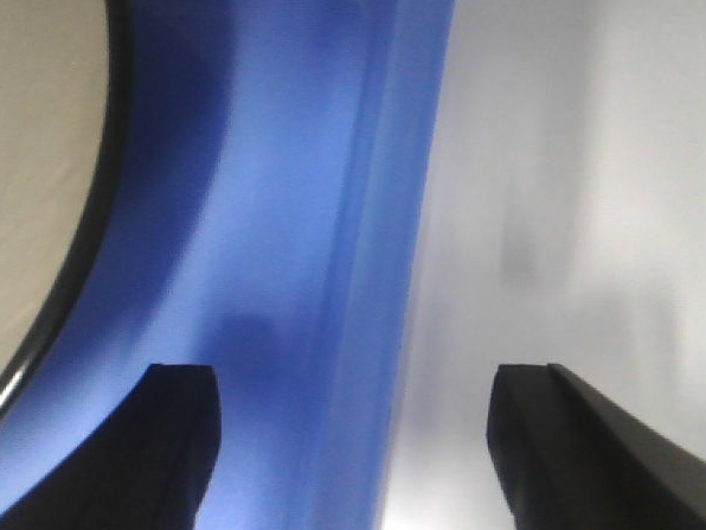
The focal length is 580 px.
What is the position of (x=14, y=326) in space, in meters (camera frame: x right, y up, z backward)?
(-0.059, -0.011, -0.104)

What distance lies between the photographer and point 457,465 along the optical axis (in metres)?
0.16

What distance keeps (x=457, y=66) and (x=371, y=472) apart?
0.398ft

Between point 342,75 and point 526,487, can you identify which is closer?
point 526,487

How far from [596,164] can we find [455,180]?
0.140ft

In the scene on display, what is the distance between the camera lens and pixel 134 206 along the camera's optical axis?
0.15 m

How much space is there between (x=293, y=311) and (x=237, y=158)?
4.4 centimetres

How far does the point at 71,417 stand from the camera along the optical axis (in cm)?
14.9

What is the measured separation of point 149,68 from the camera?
6.35 inches

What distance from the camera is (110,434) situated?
8.7cm

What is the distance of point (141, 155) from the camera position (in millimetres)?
156

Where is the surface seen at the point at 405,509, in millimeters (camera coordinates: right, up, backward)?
(14, -66, -161)

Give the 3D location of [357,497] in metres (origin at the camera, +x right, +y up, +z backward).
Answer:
(0.001, -0.057, -0.147)

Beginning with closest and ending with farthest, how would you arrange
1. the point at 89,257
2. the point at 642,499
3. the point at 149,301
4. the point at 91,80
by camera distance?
the point at 642,499 → the point at 89,257 → the point at 91,80 → the point at 149,301

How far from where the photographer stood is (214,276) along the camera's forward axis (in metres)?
0.15

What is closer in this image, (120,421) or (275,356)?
(120,421)

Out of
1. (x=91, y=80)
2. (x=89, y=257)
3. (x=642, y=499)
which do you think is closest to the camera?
(x=642, y=499)

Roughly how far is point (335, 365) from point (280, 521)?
1.65 inches

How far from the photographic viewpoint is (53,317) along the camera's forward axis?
9.8cm

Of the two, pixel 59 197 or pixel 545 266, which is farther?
pixel 545 266

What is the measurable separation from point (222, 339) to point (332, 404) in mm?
40

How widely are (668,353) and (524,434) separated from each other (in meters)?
0.09

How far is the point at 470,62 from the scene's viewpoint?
182 millimetres
